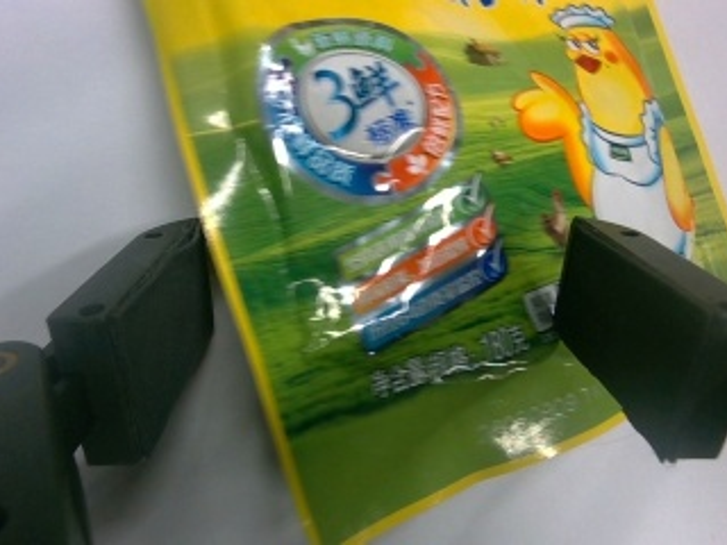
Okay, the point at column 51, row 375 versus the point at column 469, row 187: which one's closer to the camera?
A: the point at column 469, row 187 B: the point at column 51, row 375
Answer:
B
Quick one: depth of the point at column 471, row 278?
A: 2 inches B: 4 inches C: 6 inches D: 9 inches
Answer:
B
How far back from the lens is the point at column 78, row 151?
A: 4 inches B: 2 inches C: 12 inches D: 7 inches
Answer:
A
